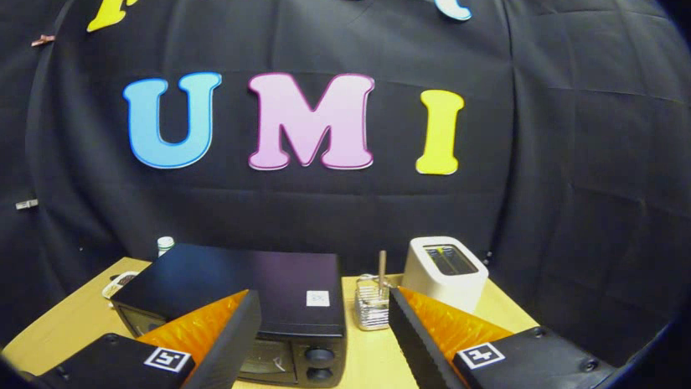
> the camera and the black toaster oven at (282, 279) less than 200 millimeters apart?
no
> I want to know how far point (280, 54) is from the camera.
approximately 681 millimeters
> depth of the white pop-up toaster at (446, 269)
approximately 485 millimeters
